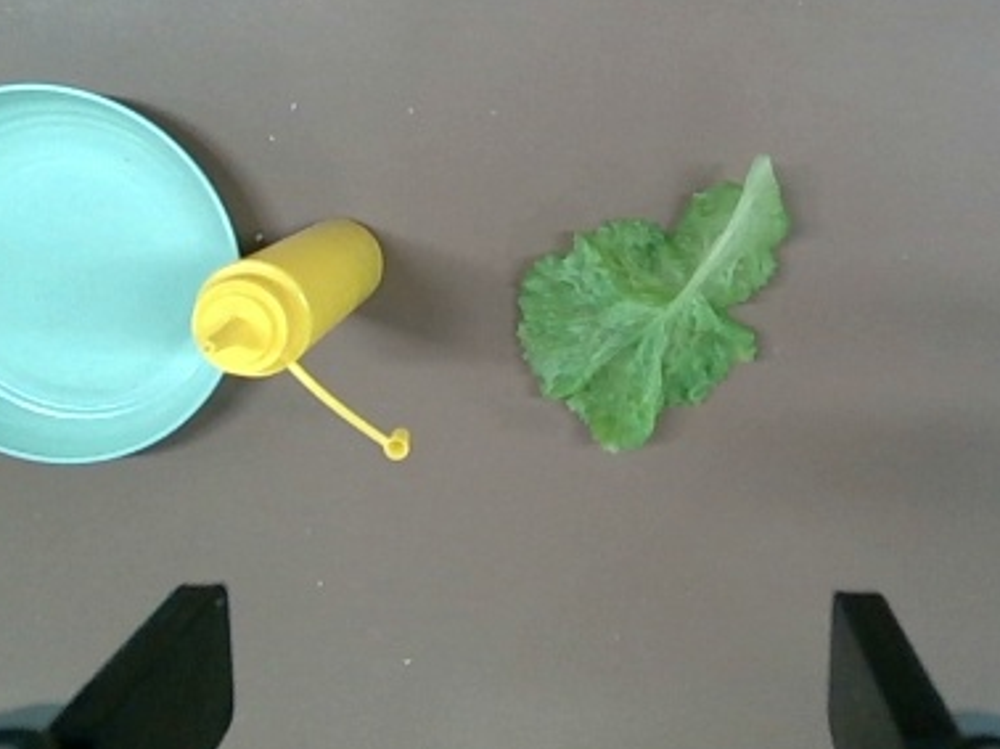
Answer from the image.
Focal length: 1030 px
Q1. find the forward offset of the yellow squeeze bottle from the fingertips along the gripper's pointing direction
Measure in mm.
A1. Approx. 235 mm.

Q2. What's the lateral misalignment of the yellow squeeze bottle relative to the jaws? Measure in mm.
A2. Left by 118 mm.

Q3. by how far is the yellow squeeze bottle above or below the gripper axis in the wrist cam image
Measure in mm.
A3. Up by 9 mm.

